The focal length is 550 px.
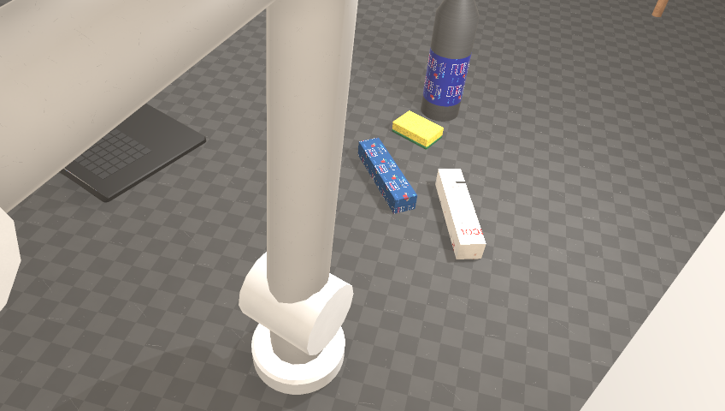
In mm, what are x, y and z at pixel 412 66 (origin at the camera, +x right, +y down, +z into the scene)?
(129, -357, 1403)

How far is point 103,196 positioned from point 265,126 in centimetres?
36.3

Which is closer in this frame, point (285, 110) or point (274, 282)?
point (285, 110)

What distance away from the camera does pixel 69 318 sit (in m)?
0.805

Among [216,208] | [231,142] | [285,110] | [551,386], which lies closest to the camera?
[285,110]

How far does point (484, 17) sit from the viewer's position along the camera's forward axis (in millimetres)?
1640

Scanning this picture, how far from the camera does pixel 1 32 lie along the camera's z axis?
24.5 centimetres

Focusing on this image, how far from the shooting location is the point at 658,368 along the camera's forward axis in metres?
0.457

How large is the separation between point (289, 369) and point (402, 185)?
41.8cm

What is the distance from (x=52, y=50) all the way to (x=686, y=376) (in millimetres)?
467

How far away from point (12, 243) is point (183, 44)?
13.4 centimetres

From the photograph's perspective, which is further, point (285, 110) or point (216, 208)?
point (216, 208)

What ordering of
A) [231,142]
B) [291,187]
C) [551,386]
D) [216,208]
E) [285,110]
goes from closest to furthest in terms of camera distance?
[285,110], [291,187], [551,386], [216,208], [231,142]

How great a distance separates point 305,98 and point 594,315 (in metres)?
0.633

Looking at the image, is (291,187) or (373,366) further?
(373,366)

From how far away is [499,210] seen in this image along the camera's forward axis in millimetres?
1032

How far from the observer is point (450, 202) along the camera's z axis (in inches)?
38.58

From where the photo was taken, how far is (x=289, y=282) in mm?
624

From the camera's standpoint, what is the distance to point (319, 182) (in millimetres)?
538

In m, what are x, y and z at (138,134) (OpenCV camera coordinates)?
(-0.457, -0.144, 1.110)

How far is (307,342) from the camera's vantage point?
25.27 inches

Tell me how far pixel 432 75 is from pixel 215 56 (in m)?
0.569

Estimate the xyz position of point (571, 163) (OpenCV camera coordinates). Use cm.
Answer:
(44.1, -8.9, 115.0)
